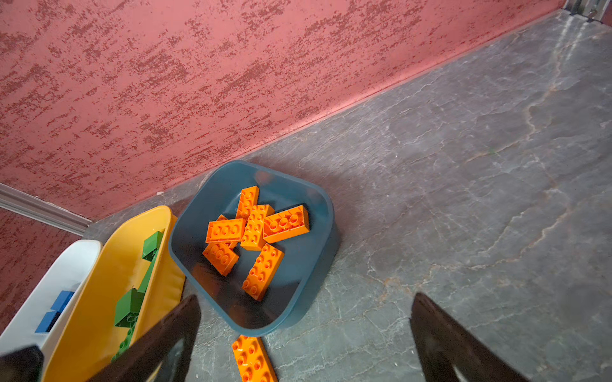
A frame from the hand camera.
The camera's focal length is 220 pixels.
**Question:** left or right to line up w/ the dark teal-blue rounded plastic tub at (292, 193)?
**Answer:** left

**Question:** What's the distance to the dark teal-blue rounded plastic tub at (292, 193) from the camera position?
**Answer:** roughly 31.3 cm

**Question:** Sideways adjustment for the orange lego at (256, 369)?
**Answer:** 4.8 cm to the left

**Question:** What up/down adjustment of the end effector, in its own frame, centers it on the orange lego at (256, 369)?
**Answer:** 18.0 cm down

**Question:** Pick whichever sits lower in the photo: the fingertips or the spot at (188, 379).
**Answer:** the spot at (188, 379)

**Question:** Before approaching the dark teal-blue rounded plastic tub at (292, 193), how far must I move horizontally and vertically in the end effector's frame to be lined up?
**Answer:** 1.2 cm to the left / 6.3 cm down

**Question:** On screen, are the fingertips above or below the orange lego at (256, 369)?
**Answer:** above

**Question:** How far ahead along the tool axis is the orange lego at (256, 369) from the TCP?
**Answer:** roughly 6.1 cm

